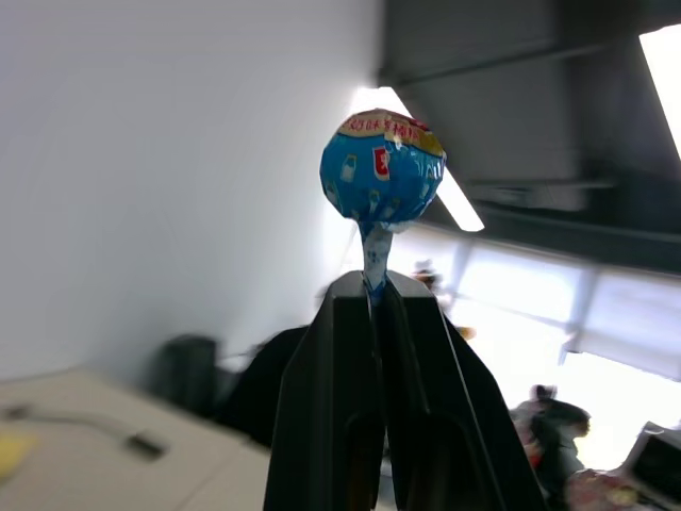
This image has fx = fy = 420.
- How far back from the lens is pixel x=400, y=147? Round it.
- 9 cm
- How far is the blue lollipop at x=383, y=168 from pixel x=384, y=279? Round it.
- 2 cm
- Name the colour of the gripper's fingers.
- Black
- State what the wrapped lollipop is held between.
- The black gripper's fingers
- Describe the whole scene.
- A black gripper holds a wrapped lollipop upright by its stick end in an indoor room. The blurry background shows a pale wall and a light tabletop on the left, with bright windows on the right. Long lights shine from a dark ceiling.
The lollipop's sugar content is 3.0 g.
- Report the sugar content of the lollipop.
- 3.0 g
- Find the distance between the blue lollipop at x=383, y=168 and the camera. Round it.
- 9 cm
